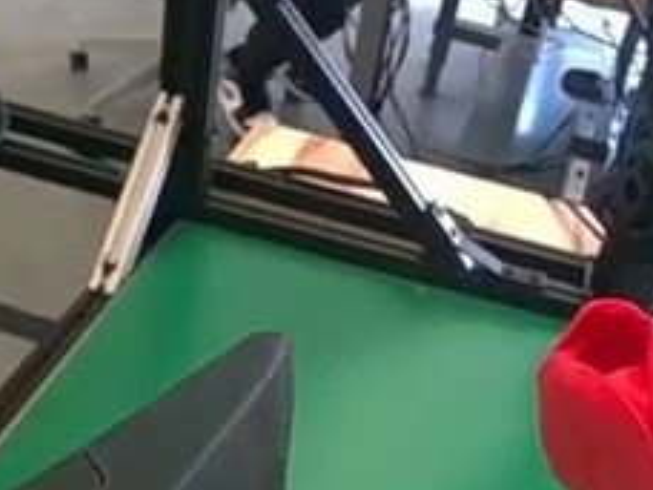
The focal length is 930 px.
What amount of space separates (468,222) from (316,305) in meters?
0.175

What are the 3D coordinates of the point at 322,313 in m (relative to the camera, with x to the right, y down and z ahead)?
(-0.001, 0.050, 0.688)

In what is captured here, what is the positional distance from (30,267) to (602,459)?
6.475 feet

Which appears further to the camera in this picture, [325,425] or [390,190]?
[390,190]

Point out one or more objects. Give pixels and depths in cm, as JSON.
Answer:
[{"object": "red tulip", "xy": [620, 402], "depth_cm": 16.1}]

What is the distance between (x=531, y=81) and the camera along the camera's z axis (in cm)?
276.6

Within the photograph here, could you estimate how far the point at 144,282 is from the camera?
694 millimetres

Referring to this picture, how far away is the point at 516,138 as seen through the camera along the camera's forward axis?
239.4 cm

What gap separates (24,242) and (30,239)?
17 millimetres

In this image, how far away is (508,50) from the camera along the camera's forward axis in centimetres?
293.4

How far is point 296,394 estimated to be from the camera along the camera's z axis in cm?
61.6

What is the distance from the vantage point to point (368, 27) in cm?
179.5

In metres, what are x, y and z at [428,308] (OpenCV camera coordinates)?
(0.079, 0.047, 0.710)

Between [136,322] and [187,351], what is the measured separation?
4.4 cm

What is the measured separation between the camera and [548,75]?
2.815 meters

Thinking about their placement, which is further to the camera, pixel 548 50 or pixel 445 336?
pixel 548 50

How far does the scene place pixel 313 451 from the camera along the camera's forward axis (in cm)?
57.8
